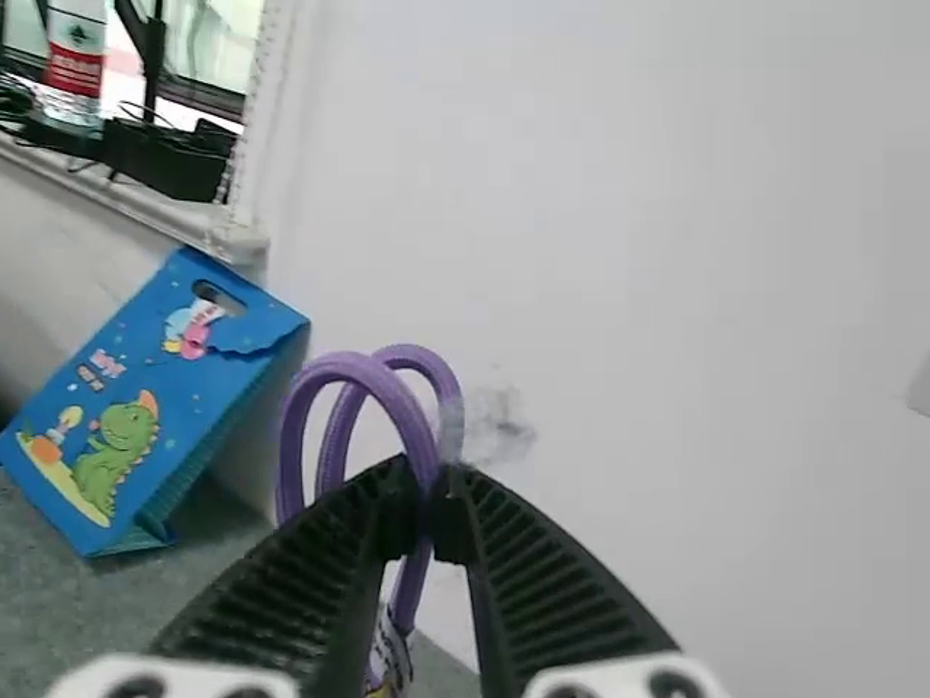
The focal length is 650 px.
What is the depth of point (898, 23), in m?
0.372
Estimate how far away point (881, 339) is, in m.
0.391
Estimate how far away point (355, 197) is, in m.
0.583
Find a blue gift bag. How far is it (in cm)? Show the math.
Location: (108, 450)
Edge pixels: (59, 529), (229, 270)
Apparent span = √((229 - 59)² + (529 - 270)²) = 310 px
Physical span ≈ 27.6 cm
Distance from the camera = focal length × physical span / apparent span = 650 × 27.6 / 310 = 57.9 cm
